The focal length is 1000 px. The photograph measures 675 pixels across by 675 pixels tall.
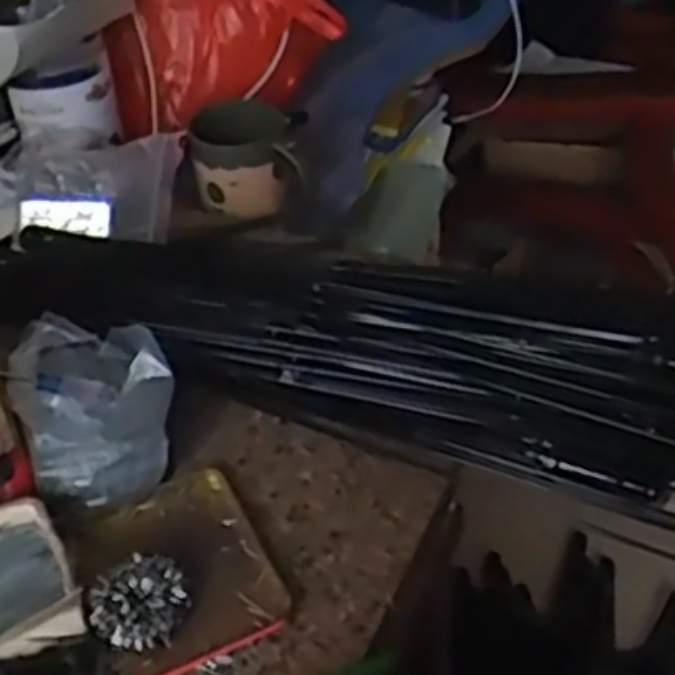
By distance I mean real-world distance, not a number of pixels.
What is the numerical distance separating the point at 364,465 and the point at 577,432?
0.434 feet

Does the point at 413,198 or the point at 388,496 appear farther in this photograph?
the point at 413,198

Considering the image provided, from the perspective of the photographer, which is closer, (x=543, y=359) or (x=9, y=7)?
(x=543, y=359)

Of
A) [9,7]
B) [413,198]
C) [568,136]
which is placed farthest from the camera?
[568,136]

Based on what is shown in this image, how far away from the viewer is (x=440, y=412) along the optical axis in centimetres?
62.4

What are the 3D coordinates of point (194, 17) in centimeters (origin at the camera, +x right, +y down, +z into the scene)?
(-13.5, -30.3, 93.9)

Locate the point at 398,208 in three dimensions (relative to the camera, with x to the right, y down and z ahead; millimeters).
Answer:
(78, -165, 1269)

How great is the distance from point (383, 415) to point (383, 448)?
0.068 feet

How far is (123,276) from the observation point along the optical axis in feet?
2.335

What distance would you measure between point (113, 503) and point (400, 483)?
0.172m

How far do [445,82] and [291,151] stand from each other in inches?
21.41

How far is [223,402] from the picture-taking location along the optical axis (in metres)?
0.665

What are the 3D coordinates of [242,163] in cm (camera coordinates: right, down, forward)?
(-8.1, -14.9, 85.1)

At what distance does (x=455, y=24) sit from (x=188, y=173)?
54.9 cm

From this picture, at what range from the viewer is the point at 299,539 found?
1.905 feet

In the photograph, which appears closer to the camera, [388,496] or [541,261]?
[388,496]

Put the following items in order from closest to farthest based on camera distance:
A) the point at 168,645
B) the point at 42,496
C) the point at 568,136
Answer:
the point at 168,645 < the point at 42,496 < the point at 568,136

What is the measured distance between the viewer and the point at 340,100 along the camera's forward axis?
3.361 feet

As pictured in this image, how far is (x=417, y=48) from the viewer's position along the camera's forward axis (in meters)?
1.346

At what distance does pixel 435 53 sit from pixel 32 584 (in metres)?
0.974

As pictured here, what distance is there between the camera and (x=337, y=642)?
528 millimetres

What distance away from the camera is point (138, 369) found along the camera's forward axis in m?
0.616

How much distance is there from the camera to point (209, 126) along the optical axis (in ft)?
2.814
